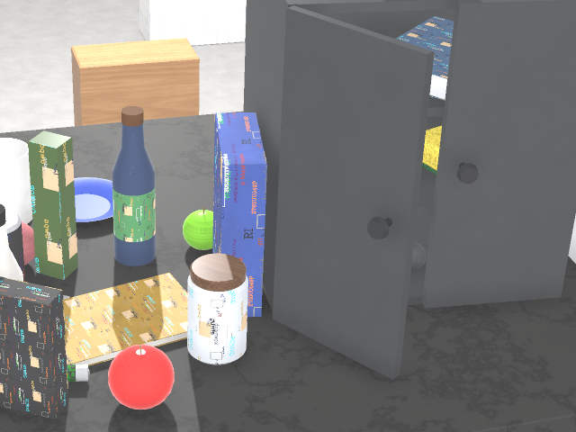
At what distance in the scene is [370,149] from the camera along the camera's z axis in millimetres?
1495

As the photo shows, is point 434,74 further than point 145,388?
Yes

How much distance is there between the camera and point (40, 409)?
1516 mm

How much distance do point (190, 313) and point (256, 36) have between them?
392 mm

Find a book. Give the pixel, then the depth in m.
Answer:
(124, 319), 1.687 m

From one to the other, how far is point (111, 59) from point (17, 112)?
924 millimetres

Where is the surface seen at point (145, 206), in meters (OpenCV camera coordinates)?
(-0.200, -0.013, 1.781)

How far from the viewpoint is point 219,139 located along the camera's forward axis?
1666 mm

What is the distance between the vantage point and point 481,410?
1568 millimetres

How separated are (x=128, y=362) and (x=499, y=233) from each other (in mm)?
539

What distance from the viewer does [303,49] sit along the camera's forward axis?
1.505m

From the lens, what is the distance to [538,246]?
5.713 ft

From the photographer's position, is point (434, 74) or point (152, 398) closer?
point (152, 398)

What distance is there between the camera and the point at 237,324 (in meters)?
1.600

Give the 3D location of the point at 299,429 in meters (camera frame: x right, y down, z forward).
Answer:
(0.013, 0.255, 1.521)

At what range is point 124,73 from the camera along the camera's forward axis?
3.032m

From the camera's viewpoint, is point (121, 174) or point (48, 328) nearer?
point (48, 328)

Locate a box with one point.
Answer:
(53,204)

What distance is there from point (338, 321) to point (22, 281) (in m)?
0.410
